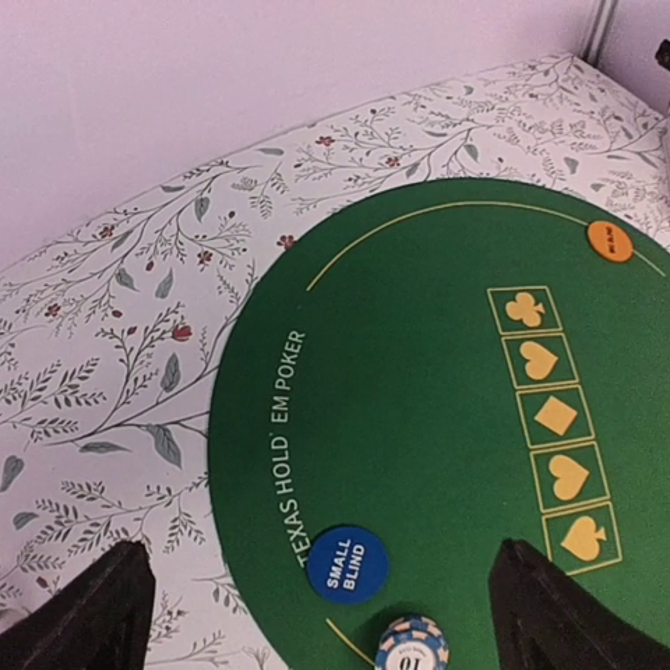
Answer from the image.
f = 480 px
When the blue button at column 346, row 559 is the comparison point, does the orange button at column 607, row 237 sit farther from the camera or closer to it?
farther
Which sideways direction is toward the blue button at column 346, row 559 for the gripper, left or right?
right
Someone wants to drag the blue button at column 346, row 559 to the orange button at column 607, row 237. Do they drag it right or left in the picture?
right
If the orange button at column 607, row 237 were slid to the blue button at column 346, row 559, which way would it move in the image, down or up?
down
